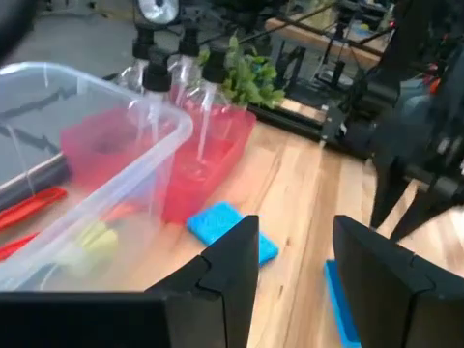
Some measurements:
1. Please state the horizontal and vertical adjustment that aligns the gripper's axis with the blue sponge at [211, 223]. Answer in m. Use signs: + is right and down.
[-0.084, 0.134]
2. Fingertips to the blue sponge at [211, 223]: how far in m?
0.298
